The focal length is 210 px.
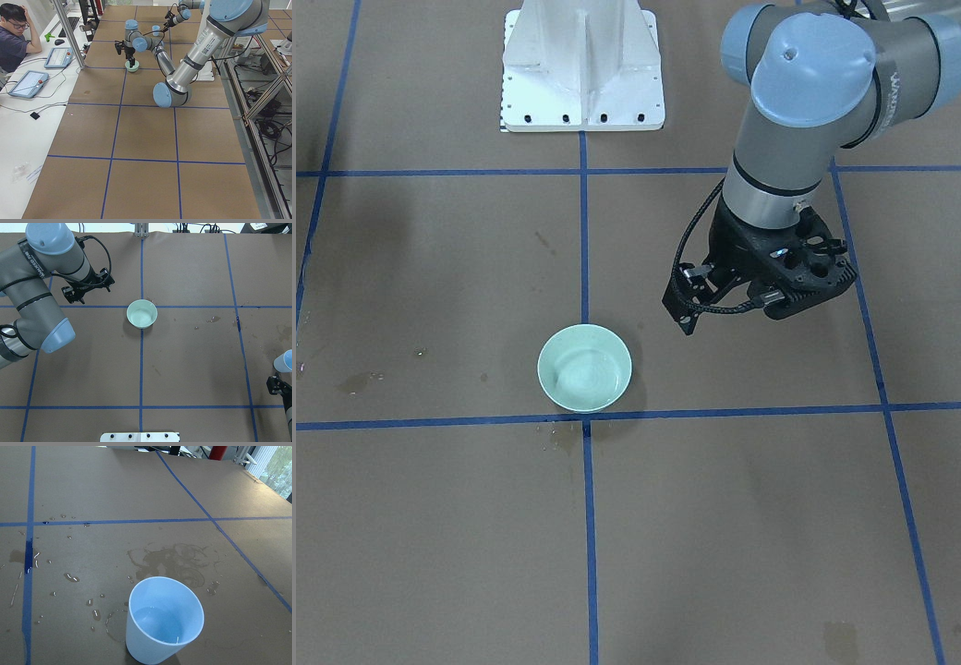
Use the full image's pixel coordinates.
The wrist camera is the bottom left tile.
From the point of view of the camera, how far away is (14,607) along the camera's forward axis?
0.26m

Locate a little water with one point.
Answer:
(157, 627)

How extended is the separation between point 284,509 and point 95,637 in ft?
2.31

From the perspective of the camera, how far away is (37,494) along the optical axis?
17.11 inches

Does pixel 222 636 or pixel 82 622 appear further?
pixel 222 636

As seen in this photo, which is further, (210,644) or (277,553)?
(277,553)

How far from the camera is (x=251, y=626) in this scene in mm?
322

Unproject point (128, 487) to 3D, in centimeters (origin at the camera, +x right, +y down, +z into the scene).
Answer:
(-4.5, -17.5, 54.6)

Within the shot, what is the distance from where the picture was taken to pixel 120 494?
511 millimetres

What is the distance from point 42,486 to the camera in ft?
1.51

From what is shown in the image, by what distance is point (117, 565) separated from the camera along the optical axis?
34.7 centimetres

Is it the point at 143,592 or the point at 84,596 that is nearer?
the point at 143,592

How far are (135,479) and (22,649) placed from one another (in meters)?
0.48

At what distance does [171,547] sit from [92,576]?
165 millimetres

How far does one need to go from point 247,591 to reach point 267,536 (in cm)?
22.5

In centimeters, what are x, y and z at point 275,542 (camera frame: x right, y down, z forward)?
(31.9, -2.9, 51.6)

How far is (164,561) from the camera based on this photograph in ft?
1.25

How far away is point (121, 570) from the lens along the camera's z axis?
13.44 inches
